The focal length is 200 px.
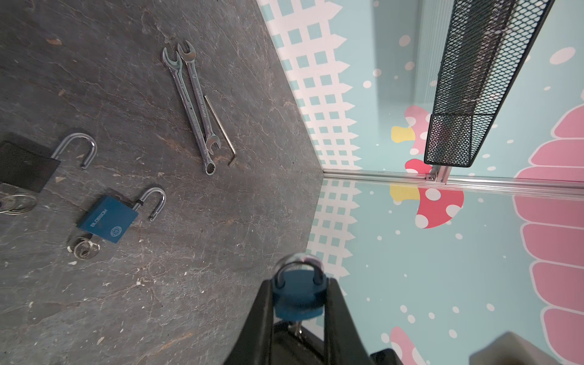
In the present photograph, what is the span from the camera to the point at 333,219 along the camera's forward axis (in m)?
0.818

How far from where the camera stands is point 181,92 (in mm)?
276

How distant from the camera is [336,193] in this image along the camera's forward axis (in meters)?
0.874

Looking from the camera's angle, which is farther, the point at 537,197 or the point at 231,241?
the point at 537,197

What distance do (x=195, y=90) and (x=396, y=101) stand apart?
19.90 inches

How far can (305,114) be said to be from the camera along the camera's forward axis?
69.0 cm

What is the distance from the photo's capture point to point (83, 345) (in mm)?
206

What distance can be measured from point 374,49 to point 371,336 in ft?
2.363

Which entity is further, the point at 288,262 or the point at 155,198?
the point at 155,198

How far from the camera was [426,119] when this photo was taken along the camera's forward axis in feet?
1.899

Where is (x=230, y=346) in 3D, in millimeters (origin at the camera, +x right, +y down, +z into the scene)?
(-130, 316, 403)

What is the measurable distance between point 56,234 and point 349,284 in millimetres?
697

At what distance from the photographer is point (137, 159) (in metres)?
0.239

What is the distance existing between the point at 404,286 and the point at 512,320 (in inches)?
9.46

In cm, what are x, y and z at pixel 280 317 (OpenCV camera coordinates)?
(-0.6, 5.5, 8.6)

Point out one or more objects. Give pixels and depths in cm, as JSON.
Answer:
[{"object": "rigid blue padlock", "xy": [295, 303], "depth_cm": 8.3}]

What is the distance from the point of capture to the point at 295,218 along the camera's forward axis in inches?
25.33

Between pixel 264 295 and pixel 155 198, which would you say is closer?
pixel 264 295
